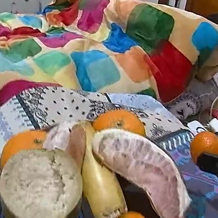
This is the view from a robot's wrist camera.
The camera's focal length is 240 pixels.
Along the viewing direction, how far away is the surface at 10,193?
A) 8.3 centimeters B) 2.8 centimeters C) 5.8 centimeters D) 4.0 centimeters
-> A
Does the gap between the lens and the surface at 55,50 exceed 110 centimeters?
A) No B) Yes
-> A
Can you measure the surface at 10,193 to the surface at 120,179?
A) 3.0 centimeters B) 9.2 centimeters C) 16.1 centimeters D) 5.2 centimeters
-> C
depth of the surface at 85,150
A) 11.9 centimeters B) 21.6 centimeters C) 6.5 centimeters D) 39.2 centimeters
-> B
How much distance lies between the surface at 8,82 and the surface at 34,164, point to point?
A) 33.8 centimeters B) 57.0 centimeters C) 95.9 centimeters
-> A
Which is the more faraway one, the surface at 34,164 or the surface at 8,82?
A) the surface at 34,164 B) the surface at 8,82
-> B
